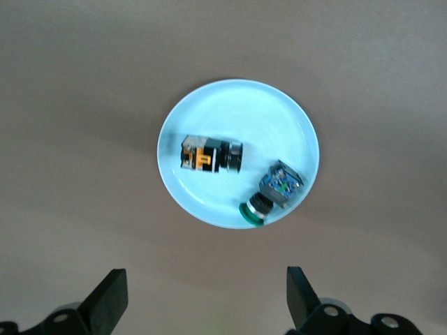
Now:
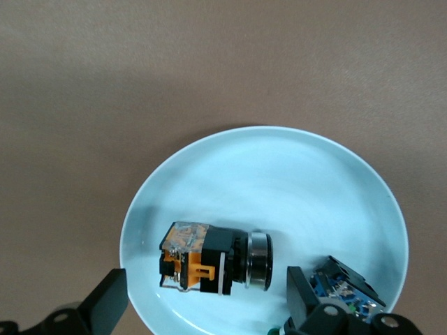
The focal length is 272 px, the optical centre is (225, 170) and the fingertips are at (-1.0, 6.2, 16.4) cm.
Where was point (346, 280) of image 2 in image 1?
[283, 169]
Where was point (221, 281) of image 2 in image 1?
[214, 165]
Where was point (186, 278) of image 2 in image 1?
[194, 163]
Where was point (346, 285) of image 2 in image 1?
[282, 172]
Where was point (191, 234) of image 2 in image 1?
[198, 140]
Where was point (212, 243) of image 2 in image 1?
[209, 144]
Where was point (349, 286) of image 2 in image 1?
[284, 172]
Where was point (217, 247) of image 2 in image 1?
[212, 146]
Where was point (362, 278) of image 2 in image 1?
[295, 173]
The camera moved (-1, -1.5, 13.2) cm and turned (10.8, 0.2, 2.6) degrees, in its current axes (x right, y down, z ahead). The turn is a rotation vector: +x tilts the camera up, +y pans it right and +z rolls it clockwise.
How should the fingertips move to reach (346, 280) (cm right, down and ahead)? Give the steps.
Same point in image 1: (283, 169)
Lens distortion: small
With the camera's turn undone = (283, 169) rotated by (-10.8, -0.2, -2.6) degrees = (284, 218)
Disparity in x = 284 - 346 = -62 px
Pixels from centre = 284 - 225 = 59 px
Depth = (focal length * move right - pixels from centre * move ahead) / disparity = (272 * (-1) - 59 * 13.2) / (-62) = (-272 - 778.8) / (-62) = -1050.8 / (-62) = 16.9 cm
Right of the camera = (x - centre x) * depth / focal length = (346 - 225) * 16.9 / 272 = 7.5 cm
Down from the camera = (y - centre y) * depth / focal length = (280 - 170) * 16.9 / 272 = 6.8 cm
From the fingertips = (right, down, depth) - fingertips = (7.5, 6.8, 16.9) - (-1.0, 6.2, 16.4) = (8.5, 0.6, 0.5) cm
Is that point where the fingertips would close? no
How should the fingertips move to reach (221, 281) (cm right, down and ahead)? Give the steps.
Same point in image 1: (214, 165)
Lens distortion: small
With the camera's turn undone = (214, 165) rotated by (-10.8, -0.2, -2.6) degrees = (214, 217)
Disparity in y = 217 - 281 = -64 px
Pixels from centre = 217 - 170 = 47 px
Depth = (focal length * move down - pixels from centre * move ahead) / disparity = (272 * (-1.5) - 47 * 13.2) / (-64) = (-408 - 620.4) / (-64) = -1028.4 / (-64) = 16.1 cm
Right of the camera = (x - centre x) * depth / focal length = (221 - 225) * 16.1 / 272 = -0.2 cm
Down from the camera = (y - centre y) * depth / focal length = (281 - 170) * 16.1 / 272 = 6.6 cm
From the fingertips = (right, down, depth) - fingertips = (-0.2, 6.6, 16.1) - (-1.0, 6.2, 16.4) = (0.8, 0.4, -0.3) cm
Is that point where the fingertips would close? yes
